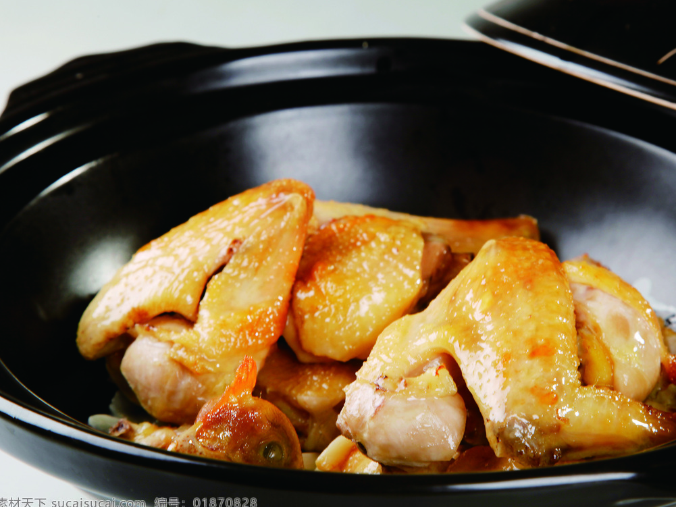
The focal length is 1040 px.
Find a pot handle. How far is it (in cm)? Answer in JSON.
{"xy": [95, 73], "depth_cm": 42.7}
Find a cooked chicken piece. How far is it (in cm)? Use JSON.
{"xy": [496, 371], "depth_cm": 28.9}
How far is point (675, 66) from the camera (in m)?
0.313
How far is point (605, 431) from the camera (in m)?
0.283
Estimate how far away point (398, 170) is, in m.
0.438
